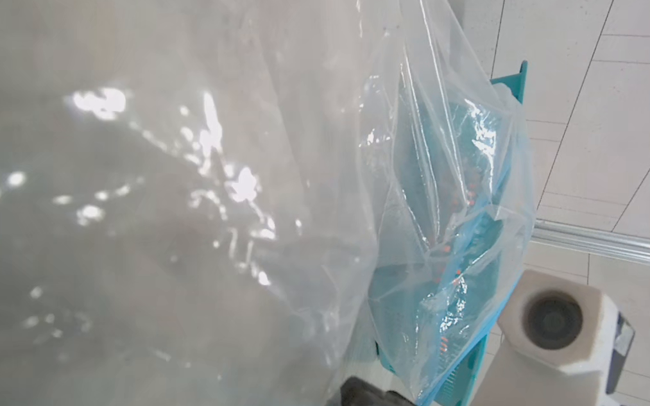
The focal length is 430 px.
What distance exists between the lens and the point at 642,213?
742mm

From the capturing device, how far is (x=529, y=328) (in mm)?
180

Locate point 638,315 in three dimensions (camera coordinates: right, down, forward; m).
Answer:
(0.535, 0.179, 0.758)

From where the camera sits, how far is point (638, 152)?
0.66m

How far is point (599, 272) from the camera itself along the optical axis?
0.80 meters

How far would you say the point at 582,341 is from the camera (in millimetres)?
170

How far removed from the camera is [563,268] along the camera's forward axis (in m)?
0.81

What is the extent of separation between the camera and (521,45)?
23.47 inches

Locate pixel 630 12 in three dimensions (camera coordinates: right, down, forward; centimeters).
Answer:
(35.6, -20.9, 51.4)

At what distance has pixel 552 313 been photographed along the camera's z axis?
0.18m

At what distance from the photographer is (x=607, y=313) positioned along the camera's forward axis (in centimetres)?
17.6
